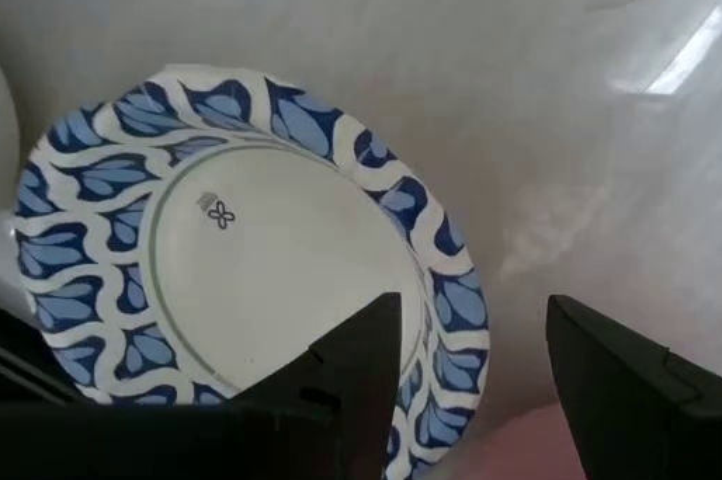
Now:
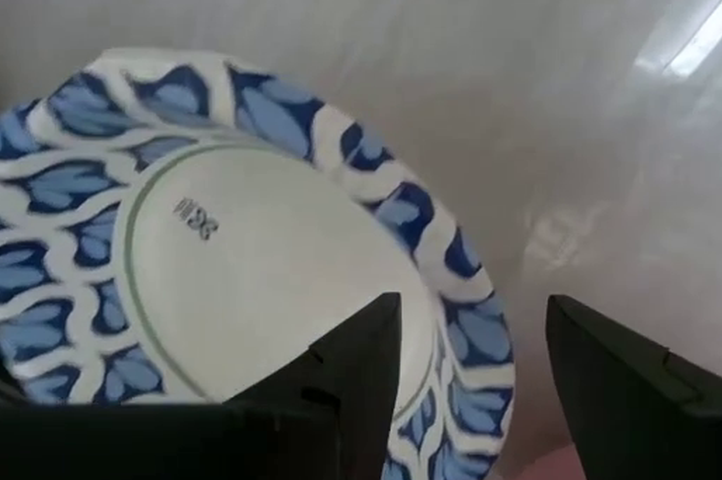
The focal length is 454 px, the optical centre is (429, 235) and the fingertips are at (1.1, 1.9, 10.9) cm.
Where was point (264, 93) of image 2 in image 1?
[296, 103]
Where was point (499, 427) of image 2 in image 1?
[476, 384]
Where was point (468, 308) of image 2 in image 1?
[452, 280]
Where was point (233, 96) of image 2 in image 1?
[270, 105]
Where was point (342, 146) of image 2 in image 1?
[355, 147]
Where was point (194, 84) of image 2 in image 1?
[239, 95]
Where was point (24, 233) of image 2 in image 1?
[70, 216]
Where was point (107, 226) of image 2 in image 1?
[137, 214]
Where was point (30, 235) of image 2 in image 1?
[75, 218]
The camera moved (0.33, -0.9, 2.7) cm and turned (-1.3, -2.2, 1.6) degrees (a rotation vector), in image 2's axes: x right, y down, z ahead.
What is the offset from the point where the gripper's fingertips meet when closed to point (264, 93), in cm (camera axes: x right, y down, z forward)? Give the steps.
Same point in image 1: (296, 103)
Lens distortion: small
With the camera's turn undone = (296, 103) rotated by (1.3, 2.2, -1.6) degrees = (310, 97)
Disparity in x = 310 − 264 = 46 px
Pixels from centre = 310 − 429 = -119 px
Depth = (focal length × move right − pixels from centre × move ahead) ÷ disparity = (454 × 0.33 − (-119) × 2.7) ÷ 46 = (149.82 − (-321.3)) ÷ 46 = 471.12 ÷ 46 = 10.2 cm
Right of the camera = (x − centre x) × depth ÷ focal length = (264 − 429) × 10.2 ÷ 454 = -3.7 cm
Down from the camera = (y − centre y) × depth ÷ focal length = (93 − 235) × 10.2 ÷ 454 = -3.2 cm
Offset = (right, down, depth) − fingertips = (-3.7, -3.2, 10.2) − (1.1, 1.9, 10.9) = (-4.8, -5.1, -0.7) cm
Would closing now pinch that exact spot? no
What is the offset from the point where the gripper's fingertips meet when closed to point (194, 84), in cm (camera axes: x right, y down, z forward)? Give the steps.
Same point in image 1: (239, 95)
Lens distortion: small
With the camera's turn undone = (239, 95) rotated by (1.3, 2.2, -1.6) degrees = (254, 91)
Disparity in x = 254 − 194 = 60 px
Pixels from centre = 254 − 429 = -175 px
Depth = (focal length × move right − pixels from centre × move ahead) ÷ disparity = (454 × 0.33 − (-175) × 2.7) ÷ 60 = (149.82 − (-472.5)) ÷ 60 = 622.32 ÷ 60 = 10.4 cm
Right of the camera = (x − centre x) × depth ÷ focal length = (194 − 429) × 10.4 ÷ 454 = -5.4 cm
Down from the camera = (y − centre y) × depth ÷ focal length = (84 − 235) × 10.4 ÷ 454 = -3.5 cm
Offset = (right, down, depth) − fingertips = (-5.4, -3.5, 10.4) − (1.1, 1.9, 10.9) = (-6.5, -5.4, -0.5) cm
Would closing now pinch that exact spot? no
